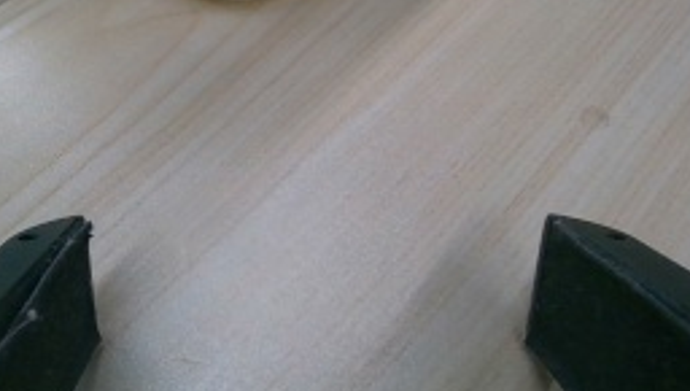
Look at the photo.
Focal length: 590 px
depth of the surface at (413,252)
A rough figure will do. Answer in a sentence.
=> Along the camera's viewing axis, the surface at (413,252) is 116mm out.
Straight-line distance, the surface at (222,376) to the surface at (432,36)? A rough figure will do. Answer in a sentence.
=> The distance from the surface at (222,376) to the surface at (432,36) is 94mm.
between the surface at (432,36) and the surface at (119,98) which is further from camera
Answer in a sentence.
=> Ranking the surface at (432,36) and the surface at (119,98) by depth, the farther comes out as the surface at (432,36).
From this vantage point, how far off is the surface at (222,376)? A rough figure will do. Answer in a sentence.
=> Along the camera's viewing axis, the surface at (222,376) is 98mm out.
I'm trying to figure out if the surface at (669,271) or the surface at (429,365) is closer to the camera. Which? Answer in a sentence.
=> In this photo, of the surface at (669,271) and the surface at (429,365), the one closer to the camera is the surface at (669,271).
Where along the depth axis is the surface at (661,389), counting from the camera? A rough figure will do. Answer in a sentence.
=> The z-distance from the camera to the surface at (661,389) is 71mm.
